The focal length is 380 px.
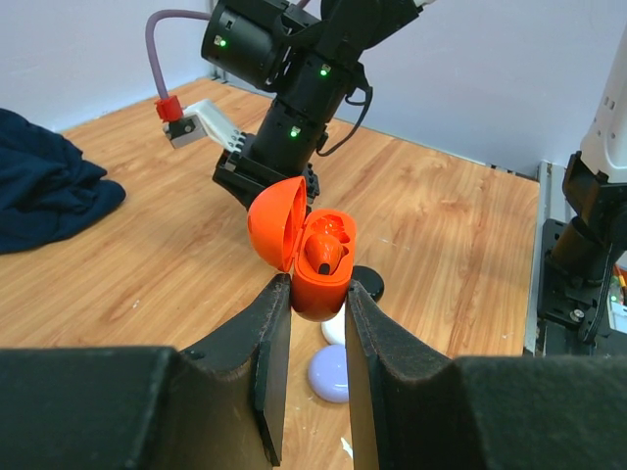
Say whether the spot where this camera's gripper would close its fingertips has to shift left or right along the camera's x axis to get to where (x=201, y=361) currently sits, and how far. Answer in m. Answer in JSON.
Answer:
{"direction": "left", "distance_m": 0.021}

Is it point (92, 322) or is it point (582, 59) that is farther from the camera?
point (582, 59)

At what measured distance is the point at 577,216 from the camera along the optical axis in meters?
0.44

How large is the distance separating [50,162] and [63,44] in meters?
0.26

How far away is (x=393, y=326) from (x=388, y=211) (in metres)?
0.44

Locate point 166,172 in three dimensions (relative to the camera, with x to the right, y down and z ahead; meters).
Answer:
(-0.219, -0.094, 0.544)

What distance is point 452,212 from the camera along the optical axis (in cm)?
54.5

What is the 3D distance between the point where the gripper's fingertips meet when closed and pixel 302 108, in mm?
224

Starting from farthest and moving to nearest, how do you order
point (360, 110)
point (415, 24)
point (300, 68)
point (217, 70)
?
1. point (217, 70)
2. point (360, 110)
3. point (415, 24)
4. point (300, 68)

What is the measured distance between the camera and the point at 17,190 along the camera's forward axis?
0.39m

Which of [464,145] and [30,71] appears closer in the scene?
[30,71]

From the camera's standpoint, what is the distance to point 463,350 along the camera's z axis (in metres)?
0.37

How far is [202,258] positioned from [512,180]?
0.52 meters

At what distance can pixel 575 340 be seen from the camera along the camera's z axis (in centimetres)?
39.1

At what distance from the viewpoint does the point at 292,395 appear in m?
0.32

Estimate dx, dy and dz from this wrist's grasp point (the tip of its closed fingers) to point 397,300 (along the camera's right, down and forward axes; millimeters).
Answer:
(83, 47, 259)

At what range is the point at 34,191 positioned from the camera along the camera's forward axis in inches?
16.07

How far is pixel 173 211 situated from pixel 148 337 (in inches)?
7.38

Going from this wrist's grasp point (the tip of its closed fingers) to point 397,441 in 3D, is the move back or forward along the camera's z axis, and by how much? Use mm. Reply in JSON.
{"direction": "back", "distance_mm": 93}

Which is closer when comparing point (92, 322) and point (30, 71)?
point (92, 322)

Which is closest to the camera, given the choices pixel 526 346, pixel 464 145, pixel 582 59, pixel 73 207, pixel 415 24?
pixel 526 346

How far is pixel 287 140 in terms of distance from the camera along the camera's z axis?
345 millimetres

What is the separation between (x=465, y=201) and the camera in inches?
22.51

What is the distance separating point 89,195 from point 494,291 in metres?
0.48

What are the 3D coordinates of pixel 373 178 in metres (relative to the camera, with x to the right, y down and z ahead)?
(0.083, -0.092, 0.591)

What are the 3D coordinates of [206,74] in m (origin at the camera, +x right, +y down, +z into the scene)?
(-0.264, -0.381, 0.885)

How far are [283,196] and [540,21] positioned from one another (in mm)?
666
